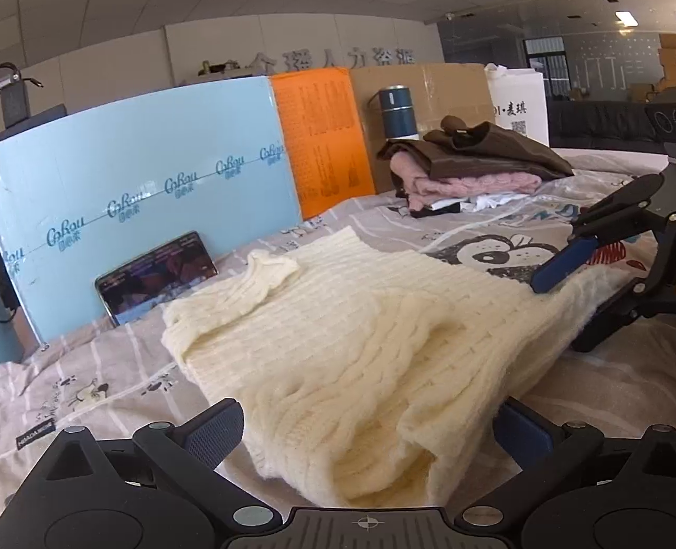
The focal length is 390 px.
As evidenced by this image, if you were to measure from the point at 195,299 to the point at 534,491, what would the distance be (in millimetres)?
325

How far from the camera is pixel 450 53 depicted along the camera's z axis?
5.692 m

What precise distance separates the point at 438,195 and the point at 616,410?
0.418 meters

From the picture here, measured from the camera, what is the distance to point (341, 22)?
4554 mm

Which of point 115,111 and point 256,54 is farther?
point 256,54

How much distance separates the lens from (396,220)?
53.3 centimetres

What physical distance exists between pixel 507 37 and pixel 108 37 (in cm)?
589.6

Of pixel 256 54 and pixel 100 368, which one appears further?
pixel 256 54

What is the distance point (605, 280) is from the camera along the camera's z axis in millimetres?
170

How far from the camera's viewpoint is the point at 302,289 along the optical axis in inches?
13.47

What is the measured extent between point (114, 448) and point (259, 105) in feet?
1.955

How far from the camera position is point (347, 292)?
31.6 centimetres

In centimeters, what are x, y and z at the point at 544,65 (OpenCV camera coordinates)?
(340.2, -368.3, 533.1)

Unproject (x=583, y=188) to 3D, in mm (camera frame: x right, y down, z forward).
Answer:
(344, -130, 467)

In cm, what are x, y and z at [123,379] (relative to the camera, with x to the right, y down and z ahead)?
(-18.7, 8.6, 29.4)

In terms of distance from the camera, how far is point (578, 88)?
519.6 cm

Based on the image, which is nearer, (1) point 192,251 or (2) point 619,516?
(2) point 619,516

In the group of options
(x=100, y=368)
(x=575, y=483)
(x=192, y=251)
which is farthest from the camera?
(x=192, y=251)

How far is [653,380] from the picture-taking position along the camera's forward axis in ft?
0.487

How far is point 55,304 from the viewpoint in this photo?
371 mm

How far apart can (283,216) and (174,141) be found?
225 millimetres

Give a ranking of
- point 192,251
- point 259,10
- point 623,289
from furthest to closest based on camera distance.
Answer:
point 259,10 → point 192,251 → point 623,289

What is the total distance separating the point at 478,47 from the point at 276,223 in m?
6.733
